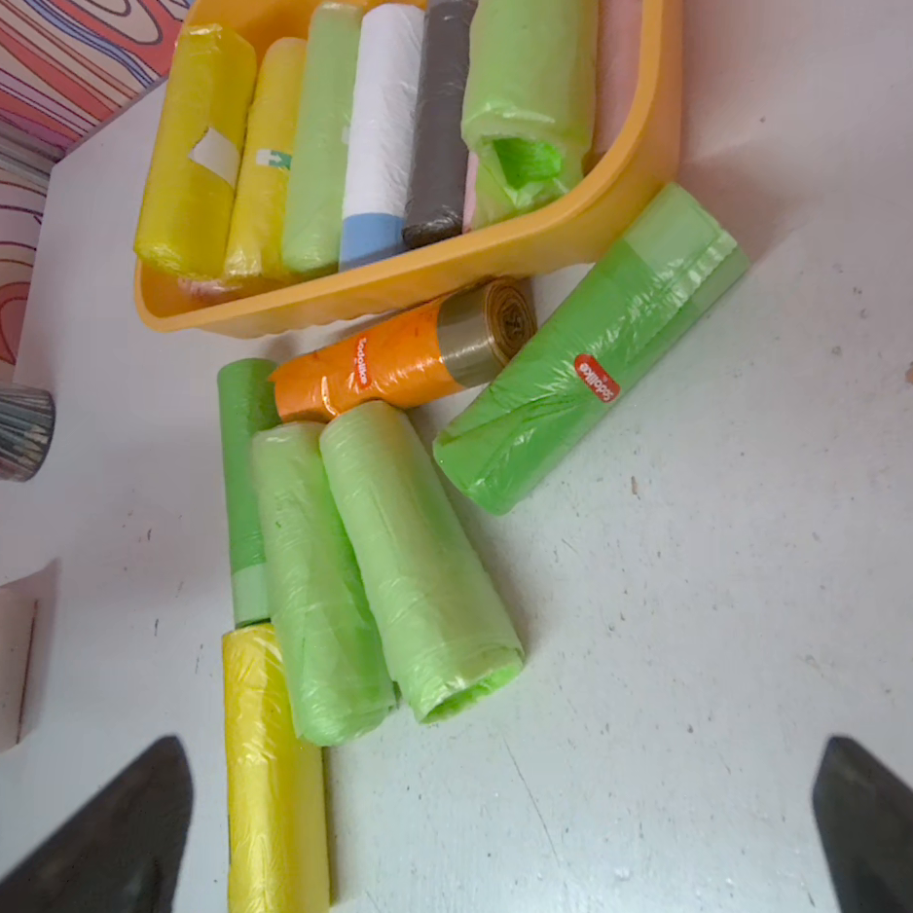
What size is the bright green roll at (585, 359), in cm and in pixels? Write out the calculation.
Real size ≈ 14.2 cm
Opposite edges: (464, 493), (713, 219)
Size in the image = sqrt((713 - 464)^2 + (493 - 219)^2) = 370 px
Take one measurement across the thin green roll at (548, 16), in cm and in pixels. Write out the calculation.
Real size ≈ 4.9 cm
Opposite edges: (476, 12), (597, 19)
Size in the image = sqrt((597 - 476)^2 + (19 - 12)^2) = 121 px
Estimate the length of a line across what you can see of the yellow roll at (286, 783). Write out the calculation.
Real size ≈ 4.6 cm
Opposite edges: (227, 785), (322, 783)
Size in the image = sqrt((322 - 227)^2 + (785 - 783)^2) = 95 px
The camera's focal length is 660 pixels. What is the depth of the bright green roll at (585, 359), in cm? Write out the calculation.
Distance from the camera = focal length * real size / size in the image = 660 * 14.2 / 370 = 25.3 cm
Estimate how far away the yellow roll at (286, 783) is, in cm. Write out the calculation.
Distance from the camera = focal length * real size / size in the image = 660 * 4.6 / 95 = 32.0 cm
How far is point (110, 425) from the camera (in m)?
0.555
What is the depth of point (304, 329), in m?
0.439
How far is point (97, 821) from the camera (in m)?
0.077
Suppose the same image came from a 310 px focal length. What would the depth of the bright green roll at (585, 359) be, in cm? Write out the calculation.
Distance from the camera = focal length * real size / size in the image = 310 * 14.2 / 370 = 11.9 cm
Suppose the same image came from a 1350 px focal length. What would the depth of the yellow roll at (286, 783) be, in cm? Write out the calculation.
Distance from the camera = focal length * real size / size in the image = 1350 * 4.6 / 95 = 65.4 cm
